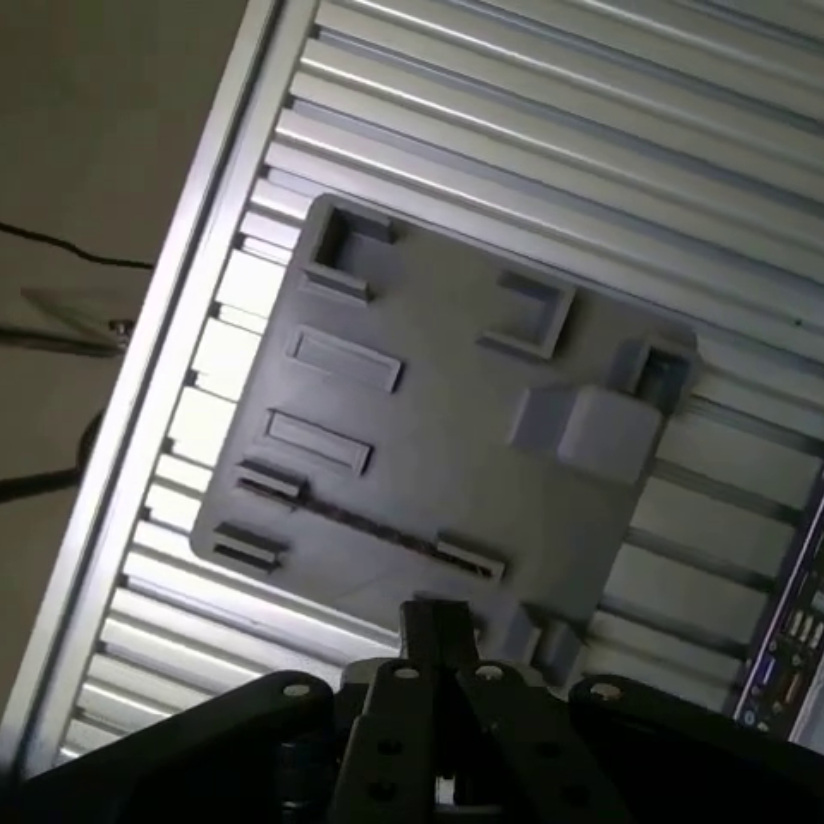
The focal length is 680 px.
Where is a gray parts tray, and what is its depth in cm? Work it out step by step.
Position in the image: (448, 424)
Opposite edges: (253, 369), (632, 508)
Size in pixels = sqrt((632 - 253)^2 + (508 - 369)^2) = 404 px
True size: about 21.4 cm
Distance = focal length * true size / size in pixels = 680 * 21.4 / 404 = 36.0 cm
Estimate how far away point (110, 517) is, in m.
0.38
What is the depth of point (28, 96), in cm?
114.6
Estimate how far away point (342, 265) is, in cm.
35.7
